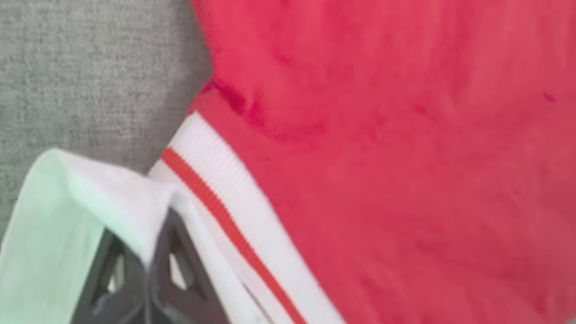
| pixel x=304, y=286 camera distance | 12 cm |
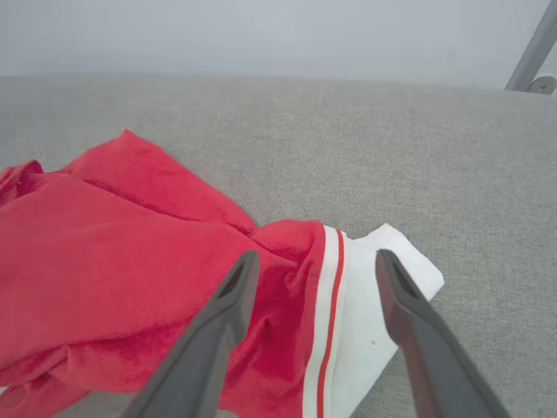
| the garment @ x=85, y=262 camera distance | 18 cm |
